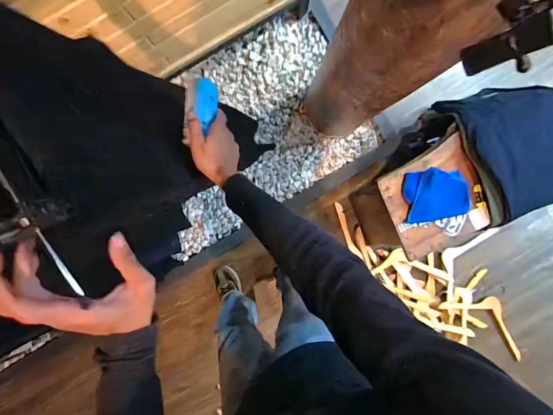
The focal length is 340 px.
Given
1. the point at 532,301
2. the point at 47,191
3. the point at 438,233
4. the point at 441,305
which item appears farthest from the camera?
the point at 532,301

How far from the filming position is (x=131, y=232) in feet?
3.79

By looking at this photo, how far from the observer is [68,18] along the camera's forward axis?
2.297 feet

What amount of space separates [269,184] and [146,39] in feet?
1.99

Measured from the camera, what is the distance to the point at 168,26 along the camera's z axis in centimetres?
91.2

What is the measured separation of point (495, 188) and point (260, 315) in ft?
3.04

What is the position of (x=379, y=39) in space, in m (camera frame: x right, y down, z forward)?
(0.154, -0.251, 0.498)

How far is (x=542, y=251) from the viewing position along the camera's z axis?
1.36 m

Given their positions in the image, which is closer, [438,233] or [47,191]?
[47,191]

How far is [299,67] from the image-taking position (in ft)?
4.09

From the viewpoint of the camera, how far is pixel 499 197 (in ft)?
2.82

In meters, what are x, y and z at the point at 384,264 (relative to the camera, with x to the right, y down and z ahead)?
(0.433, 0.229, 1.331)

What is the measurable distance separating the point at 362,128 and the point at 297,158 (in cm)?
26.8

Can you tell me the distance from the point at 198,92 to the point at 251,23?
0.67 metres

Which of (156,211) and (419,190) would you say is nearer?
(419,190)

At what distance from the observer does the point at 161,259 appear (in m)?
1.23

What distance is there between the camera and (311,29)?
125.0 cm

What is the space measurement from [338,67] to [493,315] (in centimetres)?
123.7

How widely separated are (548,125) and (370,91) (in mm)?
559

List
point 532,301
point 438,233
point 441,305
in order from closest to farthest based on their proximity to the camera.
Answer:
point 438,233
point 441,305
point 532,301

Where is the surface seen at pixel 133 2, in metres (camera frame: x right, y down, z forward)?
(-0.328, -0.471, 0.777)

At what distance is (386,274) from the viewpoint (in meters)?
1.33

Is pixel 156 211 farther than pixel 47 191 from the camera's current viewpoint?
Yes
